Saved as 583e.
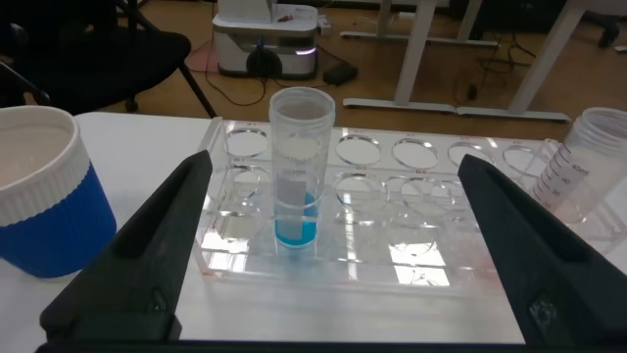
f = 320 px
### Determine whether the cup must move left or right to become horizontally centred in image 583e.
Right

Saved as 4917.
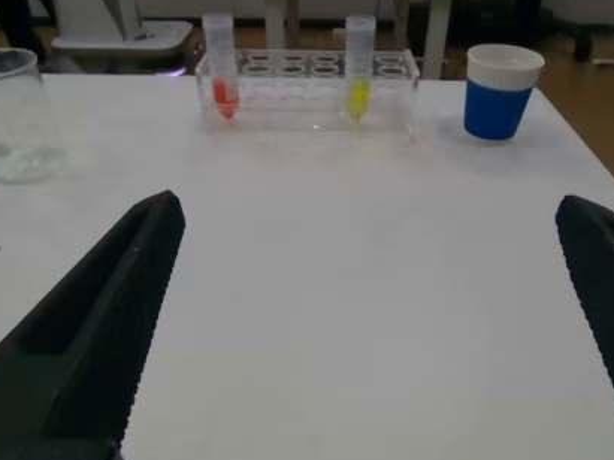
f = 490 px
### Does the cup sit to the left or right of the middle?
Right

